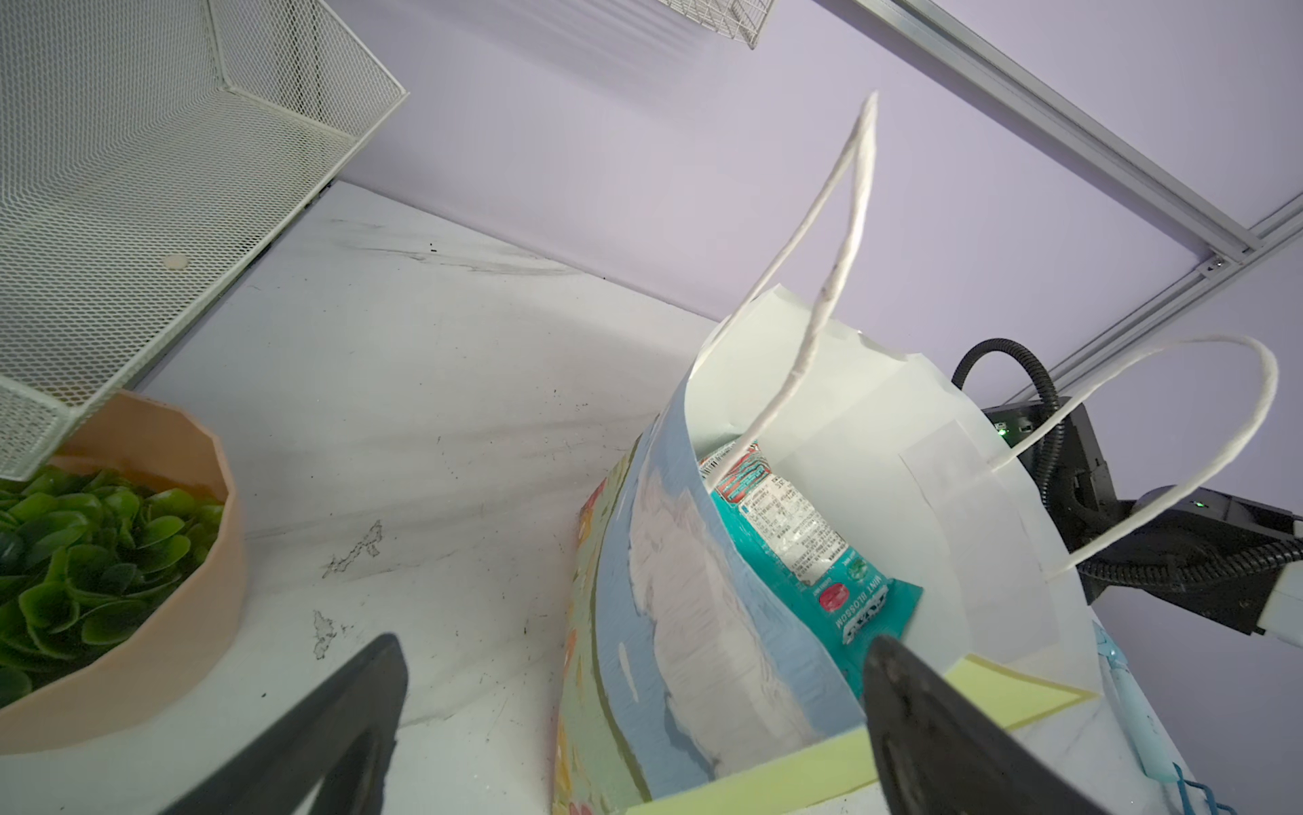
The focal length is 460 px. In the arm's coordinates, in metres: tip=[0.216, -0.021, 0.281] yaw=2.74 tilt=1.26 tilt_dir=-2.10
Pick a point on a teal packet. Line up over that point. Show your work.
Teal packet: pixel (796, 536)
Spot straight below the gripper: (465, 798)
Offset right in the image: about 0.144 m
Offset up in the image: about 0.107 m
Image right, in the arm's axes = (cos(yaw), sin(yaw)) = (cos(2.74), sin(2.74)) = (-0.920, 0.391)
Image up, in the arm's axes = (-sin(yaw), cos(yaw)) = (-0.391, -0.920)
Move = offset right * image right + offset up * image up = 0.144 * (-0.920, 0.391) + 0.107 * (-0.391, -0.920) = (-0.174, -0.042) m
Goal = tip + move = (0.216, -0.021) + (-0.174, -0.042) = (0.042, -0.063) m
Length of the move = sqrt((-0.174)^2 + (-0.042)^2) = 0.179 m
Lined up already (within 0.02 m)? 0.179 >= 0.02, so no
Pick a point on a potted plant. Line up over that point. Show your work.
Potted plant: pixel (141, 565)
Spot straight below the gripper: (465, 798)
Offset right in the image: about -0.171 m
Offset up in the image: about 0.062 m
Image right, in the arm's axes = (cos(yaw), sin(yaw)) = (cos(2.74), sin(2.74)) = (-0.920, 0.391)
Image up, in the arm's axes = (-sin(yaw), cos(yaw)) = (-0.391, -0.920)
Move = offset right * image right + offset up * image up = -0.171 * (-0.920, 0.391) + 0.062 * (-0.391, -0.920) = (0.133, -0.124) m
Goal = tip + move = (0.216, -0.021) + (0.133, -0.124) = (0.349, -0.145) m
Length of the move = sqrt(0.133^2 + (-0.124)^2) = 0.182 m
Lined up already (within 0.02 m)? 0.182 >= 0.02, so no
